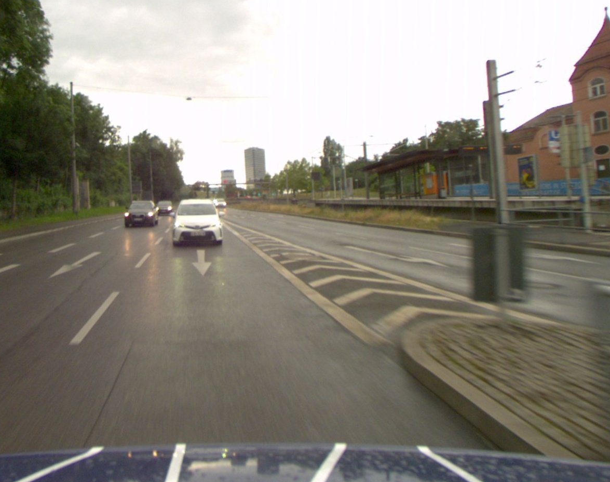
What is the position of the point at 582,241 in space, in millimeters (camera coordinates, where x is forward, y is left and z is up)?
(16344, -7569, 76)

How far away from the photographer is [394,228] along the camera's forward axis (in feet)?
78.2

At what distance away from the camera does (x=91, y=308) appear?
278 inches

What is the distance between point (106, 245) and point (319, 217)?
18.5 m

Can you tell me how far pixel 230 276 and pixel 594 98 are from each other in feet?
198

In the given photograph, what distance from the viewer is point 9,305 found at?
23.5 feet

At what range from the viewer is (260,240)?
18.0 m

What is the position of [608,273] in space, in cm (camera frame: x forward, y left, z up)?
(1164, -582, -60)

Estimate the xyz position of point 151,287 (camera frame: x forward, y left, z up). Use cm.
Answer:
(881, 303, -92)

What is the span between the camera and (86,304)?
290 inches

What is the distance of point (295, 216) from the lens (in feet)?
115

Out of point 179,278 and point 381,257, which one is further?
point 381,257

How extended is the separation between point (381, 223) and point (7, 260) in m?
17.7

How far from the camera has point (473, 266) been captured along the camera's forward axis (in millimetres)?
5150

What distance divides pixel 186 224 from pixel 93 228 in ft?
46.0

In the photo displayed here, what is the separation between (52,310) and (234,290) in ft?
10.9

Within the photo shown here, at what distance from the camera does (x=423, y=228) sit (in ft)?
71.8

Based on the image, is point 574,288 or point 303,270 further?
point 303,270

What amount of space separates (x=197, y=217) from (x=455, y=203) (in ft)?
62.3

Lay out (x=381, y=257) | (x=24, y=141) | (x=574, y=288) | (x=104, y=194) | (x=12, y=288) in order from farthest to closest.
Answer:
(x=104, y=194), (x=24, y=141), (x=381, y=257), (x=574, y=288), (x=12, y=288)

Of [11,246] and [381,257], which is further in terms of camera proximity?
[11,246]

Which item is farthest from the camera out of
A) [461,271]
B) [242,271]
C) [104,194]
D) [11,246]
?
[104,194]

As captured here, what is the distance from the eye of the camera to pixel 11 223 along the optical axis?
24970mm
